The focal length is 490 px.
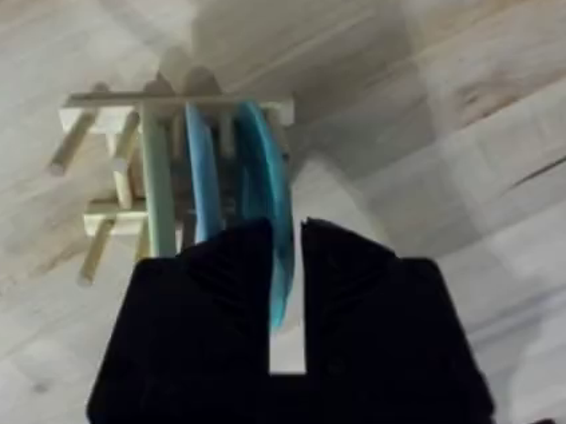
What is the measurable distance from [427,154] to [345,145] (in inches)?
2.13

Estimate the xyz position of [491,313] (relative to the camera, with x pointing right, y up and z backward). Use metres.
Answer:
(0.166, -0.081, -0.391)

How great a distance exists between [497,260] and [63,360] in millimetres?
331

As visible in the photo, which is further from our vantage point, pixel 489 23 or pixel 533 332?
pixel 533 332

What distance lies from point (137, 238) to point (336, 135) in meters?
0.145

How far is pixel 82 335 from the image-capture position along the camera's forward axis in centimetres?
35.9

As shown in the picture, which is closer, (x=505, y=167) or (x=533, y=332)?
(x=505, y=167)

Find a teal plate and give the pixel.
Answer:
(266, 203)

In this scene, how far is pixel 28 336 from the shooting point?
35.4 cm

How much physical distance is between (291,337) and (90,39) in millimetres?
251

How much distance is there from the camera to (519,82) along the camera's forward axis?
0.957ft

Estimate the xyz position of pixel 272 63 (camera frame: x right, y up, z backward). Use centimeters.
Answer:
(-0.6, 8.3, -27.1)

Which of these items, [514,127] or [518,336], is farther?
[518,336]

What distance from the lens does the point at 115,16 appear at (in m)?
0.250

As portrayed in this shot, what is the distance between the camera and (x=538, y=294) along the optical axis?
0.386 metres

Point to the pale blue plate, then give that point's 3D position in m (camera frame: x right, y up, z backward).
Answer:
(200,163), at (-0.036, 0.021, -0.214)

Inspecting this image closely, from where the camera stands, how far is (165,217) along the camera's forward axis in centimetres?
21.9

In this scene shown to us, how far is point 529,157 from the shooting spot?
31.9 cm

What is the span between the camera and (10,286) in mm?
331
